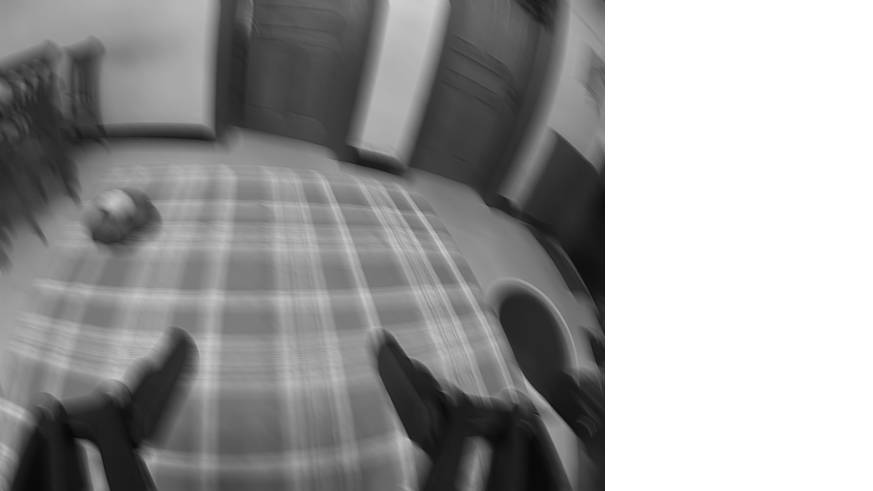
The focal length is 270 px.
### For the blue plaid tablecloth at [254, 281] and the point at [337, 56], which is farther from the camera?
The point at [337, 56].

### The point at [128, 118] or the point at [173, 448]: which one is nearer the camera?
The point at [173, 448].

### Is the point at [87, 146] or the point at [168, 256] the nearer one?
The point at [168, 256].

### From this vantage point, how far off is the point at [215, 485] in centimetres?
About 12.7 centimeters.

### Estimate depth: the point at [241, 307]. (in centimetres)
About 24.7 centimeters.

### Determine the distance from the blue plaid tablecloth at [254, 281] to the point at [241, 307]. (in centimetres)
About 3.4 centimeters.

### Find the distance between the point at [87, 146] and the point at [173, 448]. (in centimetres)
About 262.9 centimeters.

